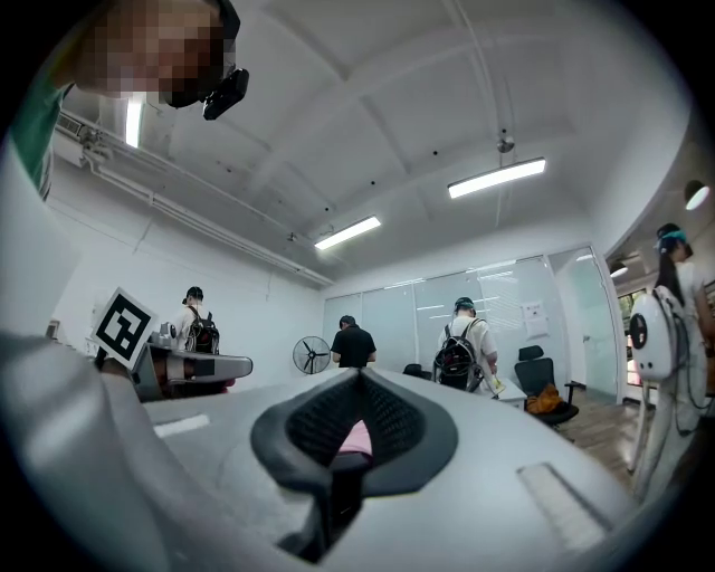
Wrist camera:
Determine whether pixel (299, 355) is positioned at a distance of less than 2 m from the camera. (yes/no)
No
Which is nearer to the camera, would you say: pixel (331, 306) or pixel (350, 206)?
pixel (350, 206)
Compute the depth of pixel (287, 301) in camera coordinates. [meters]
3.72
